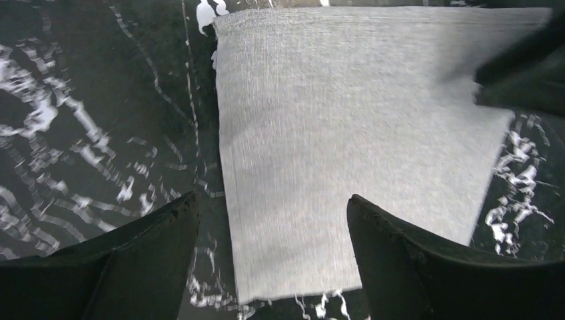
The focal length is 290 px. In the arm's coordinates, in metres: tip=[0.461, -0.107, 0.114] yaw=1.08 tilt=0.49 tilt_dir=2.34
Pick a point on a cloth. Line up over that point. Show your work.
Cloth: pixel (352, 118)
Where the gripper would land: (256, 141)
Gap right in the image: about 0.079 m
Gap up in the image: about 0.016 m
Image right, in the arm's axes = (cos(yaw), sin(yaw)) = (cos(1.08), sin(1.08)) = (0.471, 0.882)
Image up, in the arm's axes = (-sin(yaw), cos(yaw)) = (-0.882, 0.471)
Move = gap right * image right + gap up * image up = 0.079 * (0.471, 0.882) + 0.016 * (-0.882, 0.471) = (0.023, 0.077) m
New position = tip + move = (0.461, -0.107) + (0.023, 0.077) = (0.484, -0.030) m
Distance to move = sqrt(0.023^2 + 0.077^2) = 0.080 m
Lined up before moving (within 0.02 m)? 0.080 >= 0.02, so no
